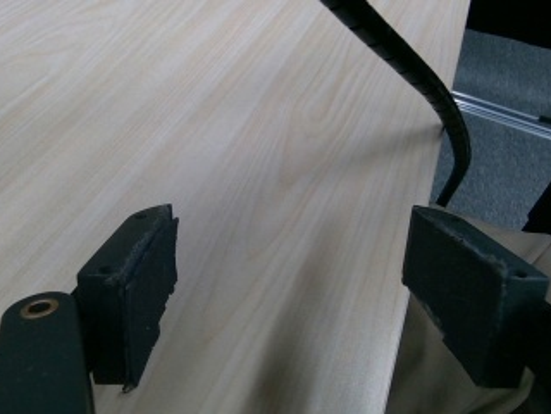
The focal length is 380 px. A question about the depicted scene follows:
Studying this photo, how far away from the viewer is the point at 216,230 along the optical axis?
0.169 meters

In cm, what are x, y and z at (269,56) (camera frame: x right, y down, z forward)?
(-0.4, -9.9, 24.6)

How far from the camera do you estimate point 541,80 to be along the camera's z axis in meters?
1.335

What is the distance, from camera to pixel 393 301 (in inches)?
6.22

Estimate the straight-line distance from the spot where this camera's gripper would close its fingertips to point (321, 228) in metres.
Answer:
0.063

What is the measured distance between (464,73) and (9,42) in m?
1.411

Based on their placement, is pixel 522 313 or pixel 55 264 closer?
pixel 522 313

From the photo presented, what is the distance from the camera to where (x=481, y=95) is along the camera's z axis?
126.0 cm

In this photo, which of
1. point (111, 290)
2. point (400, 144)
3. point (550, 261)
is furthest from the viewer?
point (550, 261)

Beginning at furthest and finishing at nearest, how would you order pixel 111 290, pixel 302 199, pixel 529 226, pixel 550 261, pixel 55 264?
pixel 529 226
pixel 550 261
pixel 302 199
pixel 55 264
pixel 111 290

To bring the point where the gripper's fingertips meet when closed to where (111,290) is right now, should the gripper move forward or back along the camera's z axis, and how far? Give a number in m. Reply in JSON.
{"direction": "back", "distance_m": 0.047}

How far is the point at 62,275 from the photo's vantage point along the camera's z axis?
0.150 meters

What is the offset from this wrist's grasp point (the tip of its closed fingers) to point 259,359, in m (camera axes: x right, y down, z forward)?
(-0.011, 0.050, 0.026)

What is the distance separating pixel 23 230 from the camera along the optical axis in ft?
0.523

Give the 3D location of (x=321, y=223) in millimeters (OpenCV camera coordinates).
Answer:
(21, 8, 176)

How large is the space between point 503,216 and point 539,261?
846 millimetres

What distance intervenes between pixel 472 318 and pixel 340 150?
13.6 centimetres

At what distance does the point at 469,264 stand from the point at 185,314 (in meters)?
0.106

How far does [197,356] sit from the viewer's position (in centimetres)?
13.8

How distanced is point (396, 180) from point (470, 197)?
93.8 cm

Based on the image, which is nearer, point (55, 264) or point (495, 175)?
point (55, 264)

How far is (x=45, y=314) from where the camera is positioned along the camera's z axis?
0.063m

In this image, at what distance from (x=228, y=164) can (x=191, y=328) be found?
0.084m

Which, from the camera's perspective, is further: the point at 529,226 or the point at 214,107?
the point at 529,226

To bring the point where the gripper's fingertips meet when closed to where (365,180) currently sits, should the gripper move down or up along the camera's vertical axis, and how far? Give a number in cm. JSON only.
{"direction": "up", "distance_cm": 2.1}

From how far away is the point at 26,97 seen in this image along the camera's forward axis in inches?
8.05

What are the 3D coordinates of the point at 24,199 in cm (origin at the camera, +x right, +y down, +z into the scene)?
(-11.7, -0.4, 16.8)
